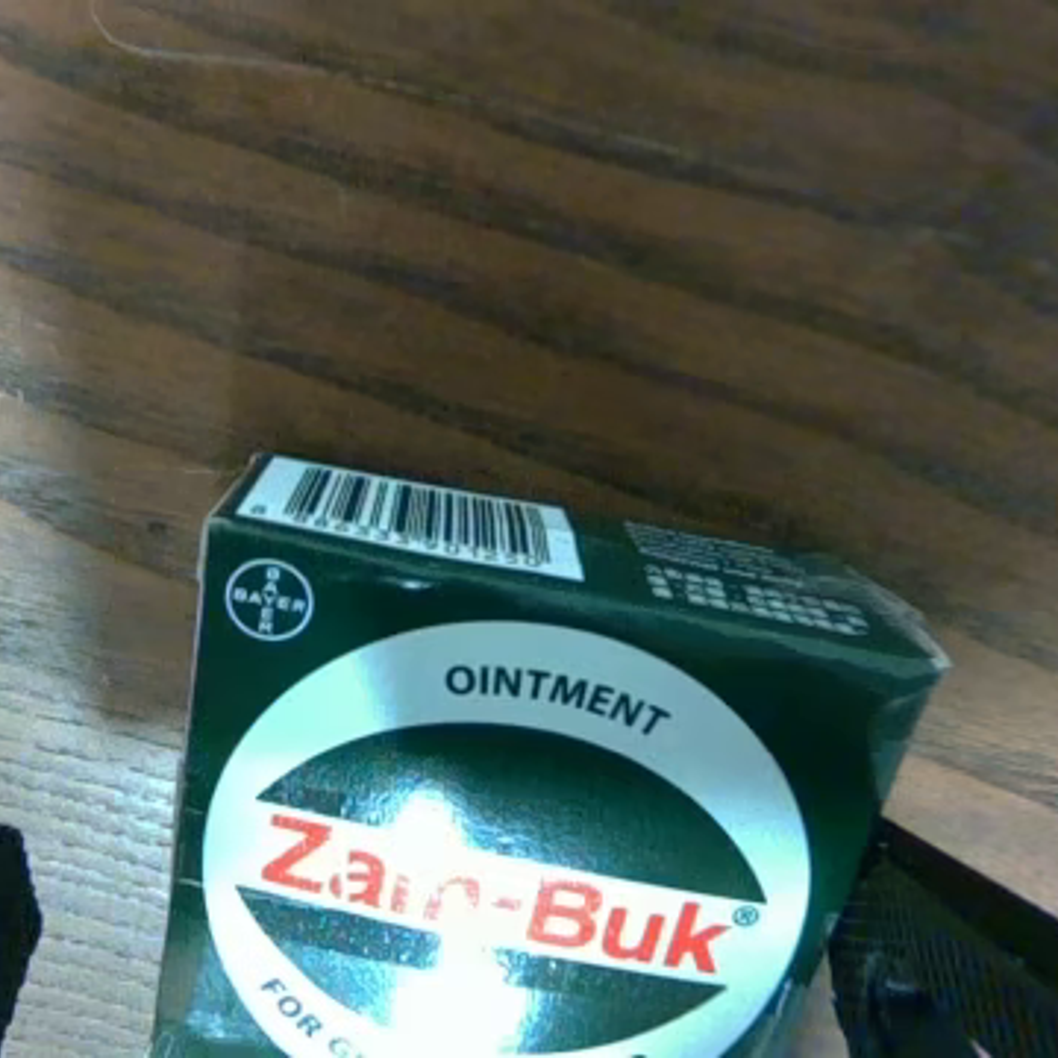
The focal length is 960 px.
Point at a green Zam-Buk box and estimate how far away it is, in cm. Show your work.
Location: (551, 730)
Edges: (186, 753), (870, 823)
Apparent span = √((870 - 186)² + (823 - 753)²) = 688 px
Actual span ≈ 5.9 cm
Distance = focal length · actual span / apparent span = 960 · 5.9 / 688 = 8.2 cm
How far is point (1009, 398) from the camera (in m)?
0.097
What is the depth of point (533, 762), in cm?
8.1
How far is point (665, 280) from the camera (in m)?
0.095
